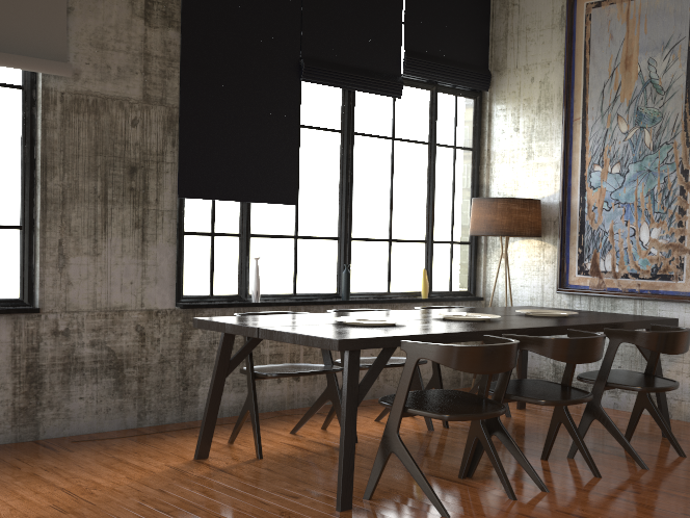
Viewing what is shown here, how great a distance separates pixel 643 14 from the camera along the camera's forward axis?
864 centimetres

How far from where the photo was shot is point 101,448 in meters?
6.83

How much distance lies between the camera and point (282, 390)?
8.51m

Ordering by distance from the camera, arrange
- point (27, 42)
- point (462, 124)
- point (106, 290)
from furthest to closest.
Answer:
point (462, 124) > point (106, 290) > point (27, 42)

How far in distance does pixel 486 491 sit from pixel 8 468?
315 cm

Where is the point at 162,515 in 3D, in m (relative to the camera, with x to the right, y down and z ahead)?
(-1.02, 1.43, 5.19)

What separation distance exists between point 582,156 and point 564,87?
2.39 ft

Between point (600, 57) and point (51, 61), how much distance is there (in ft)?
16.8

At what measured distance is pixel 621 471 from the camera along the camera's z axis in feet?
20.8

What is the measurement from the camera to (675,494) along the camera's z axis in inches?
226

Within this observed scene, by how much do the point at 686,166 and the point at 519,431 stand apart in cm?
288

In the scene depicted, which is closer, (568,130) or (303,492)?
(303,492)

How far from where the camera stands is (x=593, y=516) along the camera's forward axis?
5.26m

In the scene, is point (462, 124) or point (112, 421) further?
point (462, 124)

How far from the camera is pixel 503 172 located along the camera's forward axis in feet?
33.0

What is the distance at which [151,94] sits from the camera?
24.9ft

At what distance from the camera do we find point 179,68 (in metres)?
7.76

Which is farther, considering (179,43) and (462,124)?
(462,124)

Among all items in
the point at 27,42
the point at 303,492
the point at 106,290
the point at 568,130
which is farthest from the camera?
the point at 568,130

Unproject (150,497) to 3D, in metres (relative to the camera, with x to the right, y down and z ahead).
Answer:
(-1.16, 1.42, 5.55)

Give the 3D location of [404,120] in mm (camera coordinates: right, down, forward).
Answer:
(620, -1429, 9521)

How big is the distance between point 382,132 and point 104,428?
3.97 m

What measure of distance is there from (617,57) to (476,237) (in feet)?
8.16
